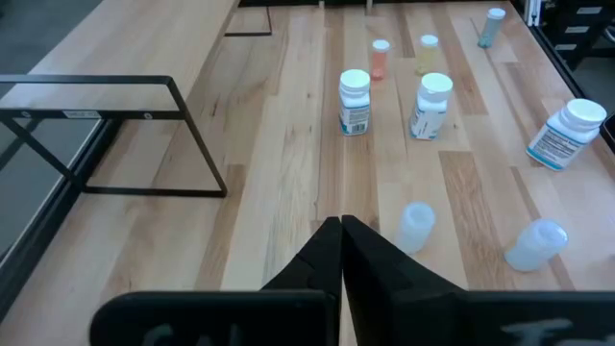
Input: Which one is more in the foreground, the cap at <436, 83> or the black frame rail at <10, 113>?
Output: The black frame rail.
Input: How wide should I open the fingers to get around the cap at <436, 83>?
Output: 0.036 m.
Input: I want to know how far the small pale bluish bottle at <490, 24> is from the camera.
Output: 0.542 m.
